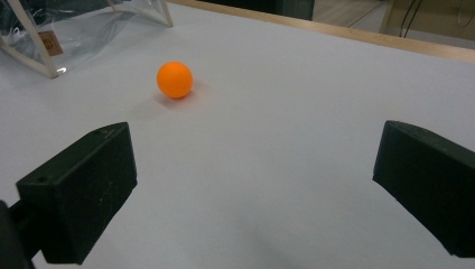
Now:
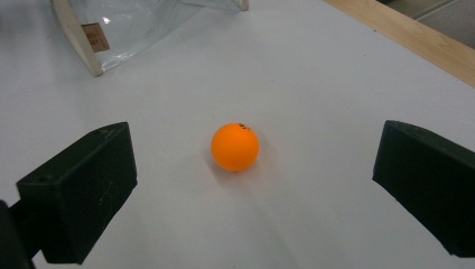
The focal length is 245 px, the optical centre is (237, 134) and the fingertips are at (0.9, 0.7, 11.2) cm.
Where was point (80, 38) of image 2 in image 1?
[37, 44]
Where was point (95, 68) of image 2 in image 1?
[52, 71]
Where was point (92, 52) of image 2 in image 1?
[48, 56]
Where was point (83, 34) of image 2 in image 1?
[40, 40]
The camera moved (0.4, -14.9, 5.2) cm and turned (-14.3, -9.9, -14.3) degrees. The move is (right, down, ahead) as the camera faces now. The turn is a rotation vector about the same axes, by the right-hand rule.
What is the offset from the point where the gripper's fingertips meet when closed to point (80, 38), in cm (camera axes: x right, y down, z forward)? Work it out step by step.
Same point in image 1: (37, 44)
Lens distortion: small
With the camera's turn undone = (37, 44) rotated by (14.3, 9.9, 14.3) degrees = (111, -64)
Disparity in y = -64 - 38 = -102 px
Pixels from centre = -64 - 134 = -198 px
Depth = (focal length × move down - pixels from centre × move ahead) / disparity = (245 × (-14.9) - (-198) × 5.2) / (-102) = (-3650.5 - (-1029.6)) / (-102) = -2620.9 / (-102) = 25.7 cm
Right of the camera ≈ -16.7 cm
Down from the camera ≈ -10.2 cm
Offset = (right, down, depth) - fingertips = (-16.7, -10.2, 25.7) - (0.9, 0.7, 11.2) = (-17.6, -10.9, 14.5) cm
Would closing now pinch that exact spot? no
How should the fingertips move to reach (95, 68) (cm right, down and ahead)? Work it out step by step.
Same point in image 1: (52, 71)
Lens distortion: small
With the camera's turn undone = (52, 71) rotated by (14.3, 9.9, 14.3) degrees = (122, -30)
Disparity in y = -30 - 68 = -98 px
Pixels from centre = -30 - 134 = -164 px
Depth = (focal length × move down - pixels from centre × move ahead) / disparity = (245 × (-14.9) - (-164) × 5.2) / (-98) = (-3650.5 - (-852.8)) / (-98) = -2797.7 / (-98) = 28.5 cm
Right of the camera = (x - centre x) × depth / focal length = (95 - 237) × 28.5 / 245 = -16.5 cm
Down from the camera = (y - centre y) × depth / focal length = (68 - 134) × 28.5 / 245 = -7.7 cm
Offset = (right, down, depth) - fingertips = (-16.5, -7.7, 28.5) - (0.9, 0.7, 11.2) = (-17.4, -8.4, 17.3) cm
Would closing now pinch that exact spot? no
